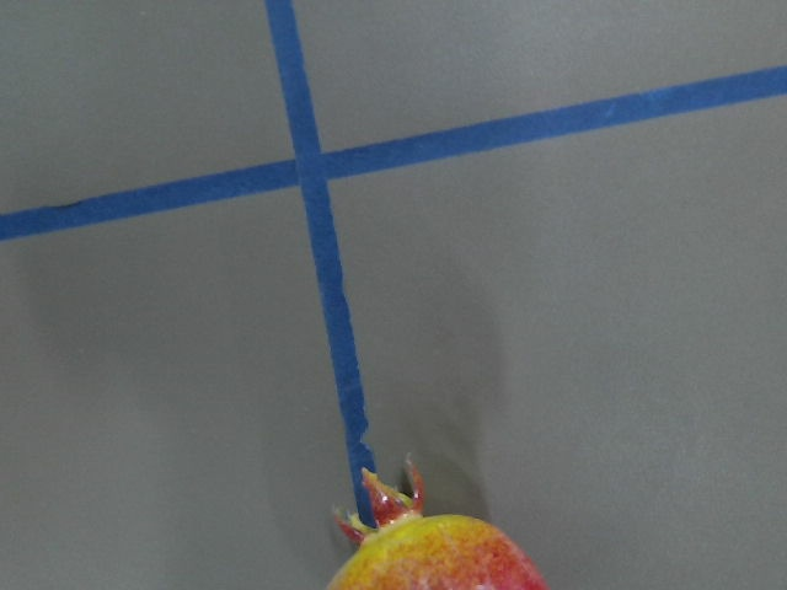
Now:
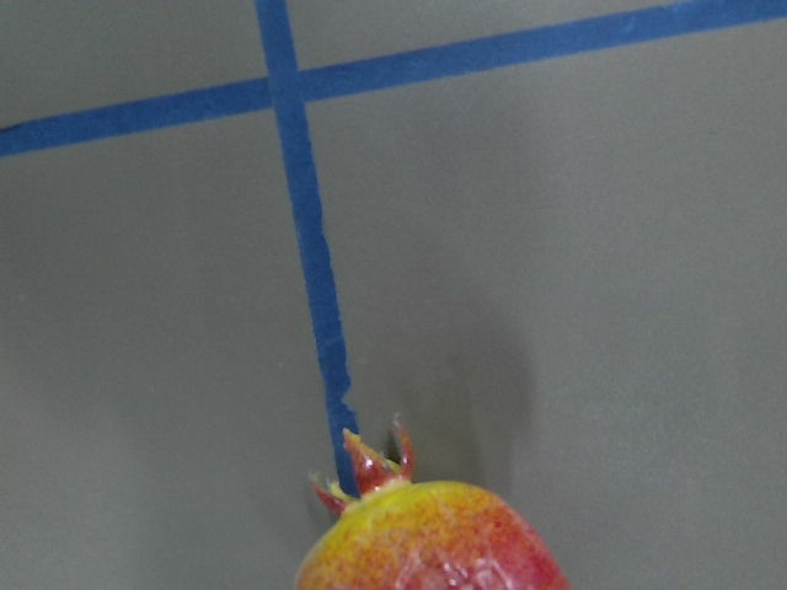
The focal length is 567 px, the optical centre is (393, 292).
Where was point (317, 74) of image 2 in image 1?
[338, 156]
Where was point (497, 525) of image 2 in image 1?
[495, 555]
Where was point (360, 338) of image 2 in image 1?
[376, 385]
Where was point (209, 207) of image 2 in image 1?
[244, 271]
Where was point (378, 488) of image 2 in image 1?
[392, 521]
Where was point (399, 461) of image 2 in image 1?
[411, 495]
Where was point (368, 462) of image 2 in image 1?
[384, 498]
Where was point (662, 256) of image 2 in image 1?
[644, 311]
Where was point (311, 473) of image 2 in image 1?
[334, 508]
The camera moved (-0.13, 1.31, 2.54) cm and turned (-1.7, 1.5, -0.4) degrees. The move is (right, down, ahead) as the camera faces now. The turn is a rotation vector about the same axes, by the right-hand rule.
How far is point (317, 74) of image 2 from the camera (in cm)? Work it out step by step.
Match in image 1: (338, 156)
Lens distortion: small
Without the rotation = (338, 156) rotated by (1.7, -1.5, 0.4) degrees = (324, 137)
Shift in y = 137 - 74 = 63 px
Pixels from centre = 137 - 292 = -155 px
Depth = (focal length · move down - pixels from centre · move ahead) / shift = (567 · 1.31 - (-155) · 2.54) / 63 = (742.77 - (-393.7)) / 63 = 1136.47 / 63 = 18.0 cm
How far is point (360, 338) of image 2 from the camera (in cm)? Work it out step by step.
Match in image 1: (376, 385)
Lens distortion: small
Without the rotation = (376, 385) rotated by (1.7, -1.5, 0.4) degrees = (361, 368)
Shift in y = 368 - 338 = 30 px
Pixels from centre = 368 - 292 = 76 px
Depth = (focal length · move down - pixels from centre · move ahead) / shift = (567 · 1.31 - 76 · 2.54) / 30 = (742.77 - 193.04) / 30 = 549.73 / 30 = 18.3 cm
